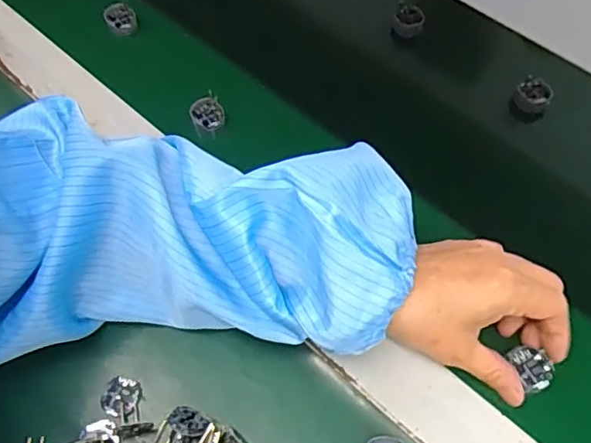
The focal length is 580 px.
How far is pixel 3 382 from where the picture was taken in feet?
1.230

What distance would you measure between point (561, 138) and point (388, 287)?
0.563 m

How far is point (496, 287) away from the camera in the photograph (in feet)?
1.079

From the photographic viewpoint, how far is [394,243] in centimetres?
32.9

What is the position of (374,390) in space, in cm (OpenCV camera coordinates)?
(4.9, 10.5, 36.2)

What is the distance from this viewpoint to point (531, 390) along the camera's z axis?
36.8 centimetres

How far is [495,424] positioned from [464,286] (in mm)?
90

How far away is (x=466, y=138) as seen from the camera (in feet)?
2.649

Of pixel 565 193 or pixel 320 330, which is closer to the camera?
pixel 320 330

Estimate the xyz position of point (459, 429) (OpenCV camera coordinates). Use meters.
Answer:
(0.098, 0.125, 0.350)

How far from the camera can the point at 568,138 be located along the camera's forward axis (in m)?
0.764

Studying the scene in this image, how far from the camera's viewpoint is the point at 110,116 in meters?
0.490

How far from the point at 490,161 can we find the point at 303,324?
0.575 metres

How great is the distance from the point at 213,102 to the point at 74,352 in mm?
218

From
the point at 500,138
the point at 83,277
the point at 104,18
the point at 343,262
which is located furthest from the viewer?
the point at 500,138

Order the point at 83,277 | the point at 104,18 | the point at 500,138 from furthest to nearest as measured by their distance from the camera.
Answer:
the point at 500,138 > the point at 104,18 > the point at 83,277

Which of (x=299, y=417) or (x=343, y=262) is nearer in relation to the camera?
(x=343, y=262)

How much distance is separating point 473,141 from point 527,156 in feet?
0.244

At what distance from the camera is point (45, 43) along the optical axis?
505 mm

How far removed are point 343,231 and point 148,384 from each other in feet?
0.554

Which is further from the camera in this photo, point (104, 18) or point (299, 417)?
point (104, 18)

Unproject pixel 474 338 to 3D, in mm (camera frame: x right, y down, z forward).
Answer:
(108, 70, 351)

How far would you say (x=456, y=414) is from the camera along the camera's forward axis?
353mm
